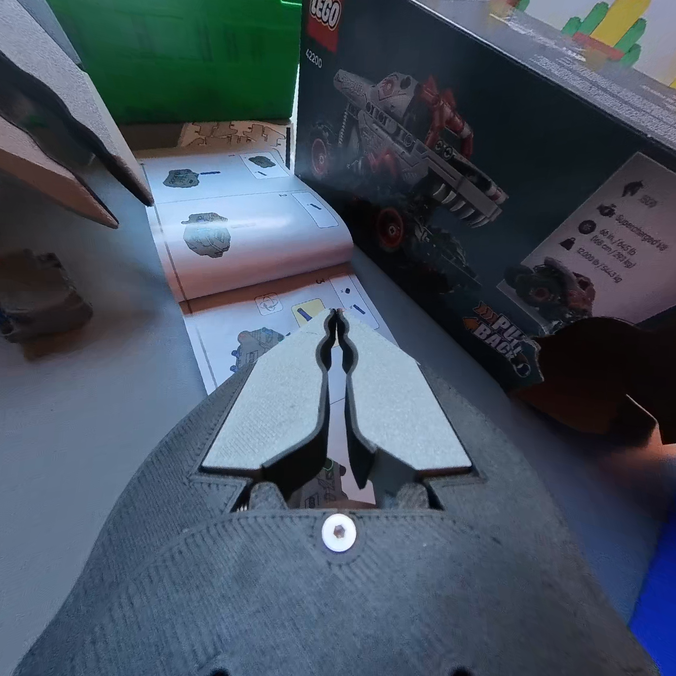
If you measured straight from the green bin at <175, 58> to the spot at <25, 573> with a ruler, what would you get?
I'd say 361 mm.
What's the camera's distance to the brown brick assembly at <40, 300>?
About 152 mm from the camera.
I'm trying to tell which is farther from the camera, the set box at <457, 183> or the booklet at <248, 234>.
It's the booklet.
